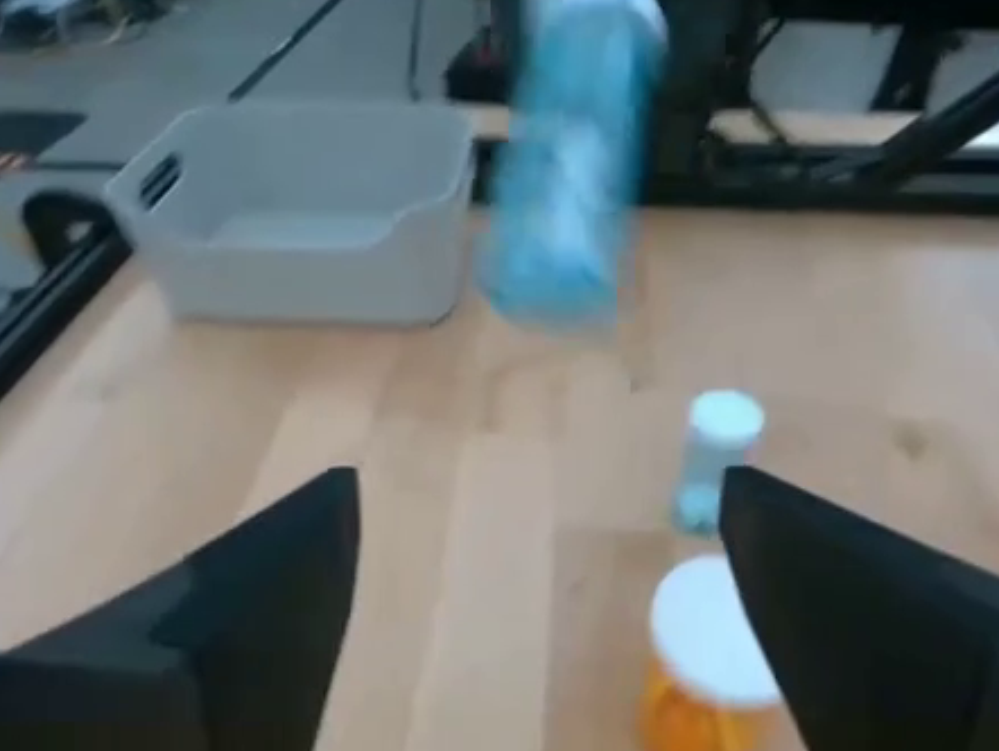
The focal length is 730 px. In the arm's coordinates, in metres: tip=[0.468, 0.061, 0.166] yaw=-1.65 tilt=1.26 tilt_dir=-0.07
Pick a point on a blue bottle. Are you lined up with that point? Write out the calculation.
Blue bottle: at (566, 154)
Where the gripper would land if it went straight down: below the image
Error right in the image ~ 0.006 m
Error up in the image ~ 0.045 m
Image right, in the arm's axes = (cos(yaw), sin(yaw)) = (cos(-1.65), sin(-1.65)) = (-0.079, -0.997)
Image up, in the arm's axes = (-sin(yaw), cos(yaw)) = (0.997, -0.079)
Move = error right * image right + error up * image up = 0.006 * (-0.079, -0.997) + 0.045 * (0.997, -0.079) = (0.044, -0.010) m
New position = tip + move = (0.468, 0.061) + (0.044, -0.010) = (0.512, 0.051) m
Length of the move = sqrt(0.044**2 + (-0.010)**2) = 0.045 m
Lined up (within 0.02 m)? 0.045 >= 0.02, so no
